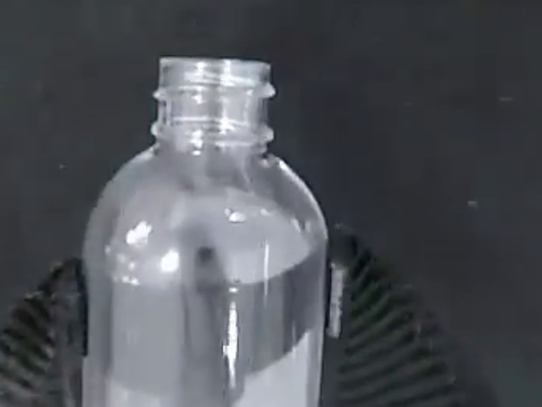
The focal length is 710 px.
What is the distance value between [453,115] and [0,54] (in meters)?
0.101

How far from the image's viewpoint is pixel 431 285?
182 mm

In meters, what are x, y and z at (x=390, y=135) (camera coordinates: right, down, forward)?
(0.027, -0.016, 0.165)

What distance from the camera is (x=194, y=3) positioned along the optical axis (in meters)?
0.147

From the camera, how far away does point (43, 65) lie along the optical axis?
5.84 inches

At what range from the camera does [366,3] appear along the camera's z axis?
0.500 ft

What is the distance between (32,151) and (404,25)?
8.6 cm

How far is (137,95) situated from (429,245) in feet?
0.262

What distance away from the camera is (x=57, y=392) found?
0.320ft

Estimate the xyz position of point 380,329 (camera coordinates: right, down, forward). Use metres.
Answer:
(0.016, 0.019, 0.108)

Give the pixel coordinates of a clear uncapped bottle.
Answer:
(212, 175)

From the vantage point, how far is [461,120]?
166mm

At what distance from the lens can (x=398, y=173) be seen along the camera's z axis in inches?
6.64

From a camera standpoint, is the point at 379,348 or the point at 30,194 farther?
the point at 30,194

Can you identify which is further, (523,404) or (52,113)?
(523,404)

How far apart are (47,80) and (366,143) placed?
0.237 feet

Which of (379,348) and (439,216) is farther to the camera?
(439,216)

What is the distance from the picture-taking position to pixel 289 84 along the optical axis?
15.6 cm
